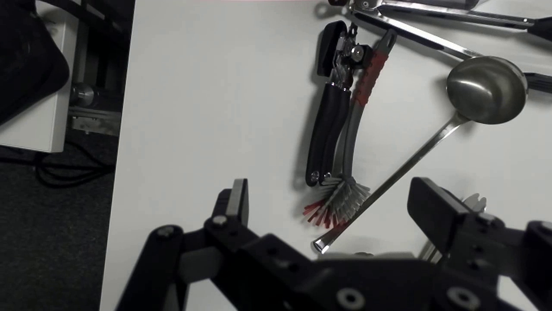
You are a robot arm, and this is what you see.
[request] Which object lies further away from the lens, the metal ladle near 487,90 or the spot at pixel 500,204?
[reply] spot at pixel 500,204
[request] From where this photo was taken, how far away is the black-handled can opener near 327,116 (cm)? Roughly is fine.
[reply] 36
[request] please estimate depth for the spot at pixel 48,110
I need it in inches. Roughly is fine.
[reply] 15
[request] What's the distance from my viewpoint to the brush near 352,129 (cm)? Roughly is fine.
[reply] 39
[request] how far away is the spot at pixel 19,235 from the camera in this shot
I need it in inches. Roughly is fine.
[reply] 47
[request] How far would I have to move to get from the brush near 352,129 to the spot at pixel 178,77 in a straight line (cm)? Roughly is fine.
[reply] 24
